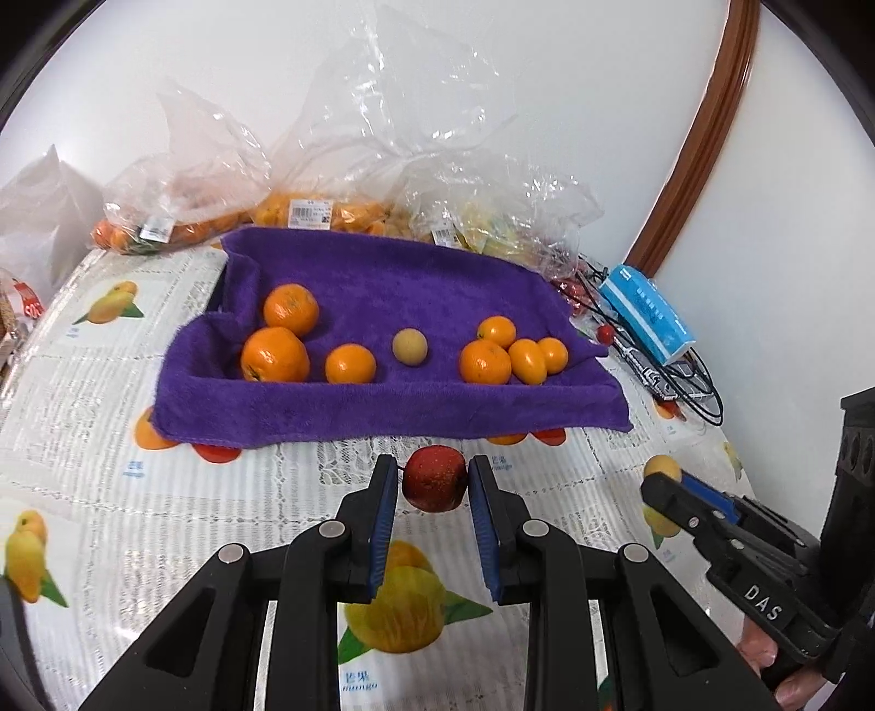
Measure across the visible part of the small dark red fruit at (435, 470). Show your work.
Physical size ~ 2.5 cm
Opposite edges: (435, 444), (435, 513)
Apparent size = 513 - 444 = 69 px
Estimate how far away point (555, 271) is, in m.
0.367
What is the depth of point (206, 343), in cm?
17.7
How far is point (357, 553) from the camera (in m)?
0.073
